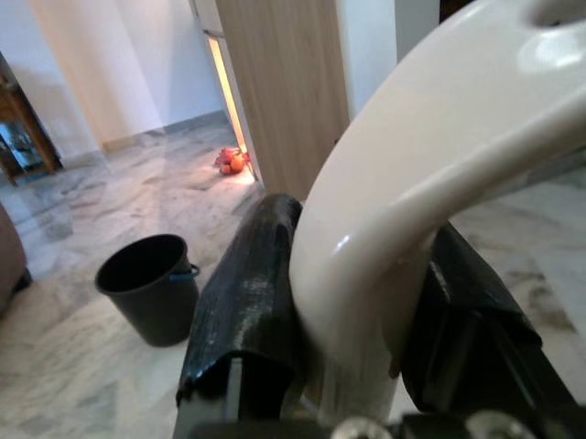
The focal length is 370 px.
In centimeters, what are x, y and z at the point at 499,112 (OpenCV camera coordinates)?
(3.2, -1.6, 5.7)

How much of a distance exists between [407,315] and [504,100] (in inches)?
1.49

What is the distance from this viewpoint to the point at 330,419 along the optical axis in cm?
7.4

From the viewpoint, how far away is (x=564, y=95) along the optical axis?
0.053m

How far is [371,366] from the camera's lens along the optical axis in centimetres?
6.6

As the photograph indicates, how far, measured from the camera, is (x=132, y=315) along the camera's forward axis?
1.060 metres

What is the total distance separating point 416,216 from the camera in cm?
6.4

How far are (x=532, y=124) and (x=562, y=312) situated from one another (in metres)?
1.180

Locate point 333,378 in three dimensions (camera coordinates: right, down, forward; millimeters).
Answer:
(7, 30, 66)

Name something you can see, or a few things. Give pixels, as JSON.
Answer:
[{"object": "handle", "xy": [429, 173]}]

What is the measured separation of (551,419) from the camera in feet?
0.211

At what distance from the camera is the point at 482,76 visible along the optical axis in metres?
0.061

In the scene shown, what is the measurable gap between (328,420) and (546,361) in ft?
0.146

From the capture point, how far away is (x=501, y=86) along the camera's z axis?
5.8 centimetres

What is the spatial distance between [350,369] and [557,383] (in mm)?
40
